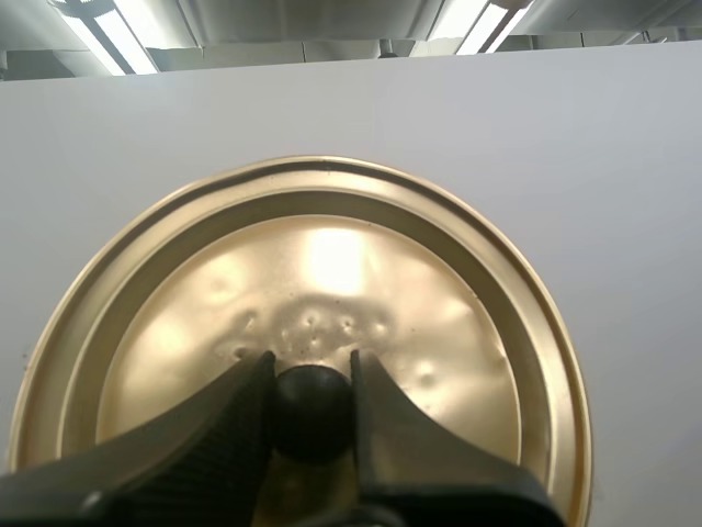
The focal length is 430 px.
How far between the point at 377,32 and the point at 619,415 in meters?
1.066

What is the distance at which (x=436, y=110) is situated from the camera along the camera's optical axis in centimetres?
40.3

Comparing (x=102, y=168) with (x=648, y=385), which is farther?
(x=648, y=385)

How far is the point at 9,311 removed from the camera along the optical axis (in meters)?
0.357

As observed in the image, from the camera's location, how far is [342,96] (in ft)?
1.289

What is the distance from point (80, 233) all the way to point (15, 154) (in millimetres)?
86

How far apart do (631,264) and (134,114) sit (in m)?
0.491

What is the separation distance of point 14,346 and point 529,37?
4.916 feet

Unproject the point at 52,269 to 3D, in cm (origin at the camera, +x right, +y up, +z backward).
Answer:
(-26.2, -0.6, -36.1)

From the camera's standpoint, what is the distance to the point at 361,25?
1.102m

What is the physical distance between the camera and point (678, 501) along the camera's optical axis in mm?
429

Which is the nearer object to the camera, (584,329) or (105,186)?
(105,186)

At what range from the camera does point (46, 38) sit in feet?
3.419

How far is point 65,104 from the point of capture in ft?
1.204

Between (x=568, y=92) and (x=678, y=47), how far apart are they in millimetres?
133

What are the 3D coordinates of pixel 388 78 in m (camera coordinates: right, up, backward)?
(0.028, 0.173, -0.399)

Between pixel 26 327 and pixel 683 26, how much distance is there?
185.6cm

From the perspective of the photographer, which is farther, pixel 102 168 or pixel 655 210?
pixel 655 210

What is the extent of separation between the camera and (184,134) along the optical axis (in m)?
0.377

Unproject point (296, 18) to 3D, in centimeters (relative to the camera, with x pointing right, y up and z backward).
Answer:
(-15.5, 60.7, -105.2)

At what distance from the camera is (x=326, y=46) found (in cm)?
121.1
